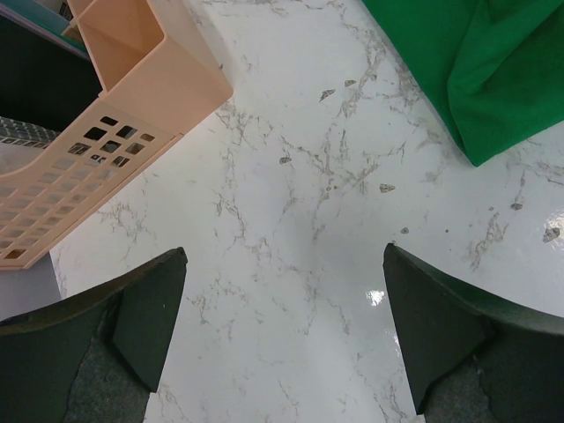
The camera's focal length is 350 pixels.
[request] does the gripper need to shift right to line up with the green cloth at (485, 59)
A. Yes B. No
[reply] A.
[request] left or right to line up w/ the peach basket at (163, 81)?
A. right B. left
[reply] B.
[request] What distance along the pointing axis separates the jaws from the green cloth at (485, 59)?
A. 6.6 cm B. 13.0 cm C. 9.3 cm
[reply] B.
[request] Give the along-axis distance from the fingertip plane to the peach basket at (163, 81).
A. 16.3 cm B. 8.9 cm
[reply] A.
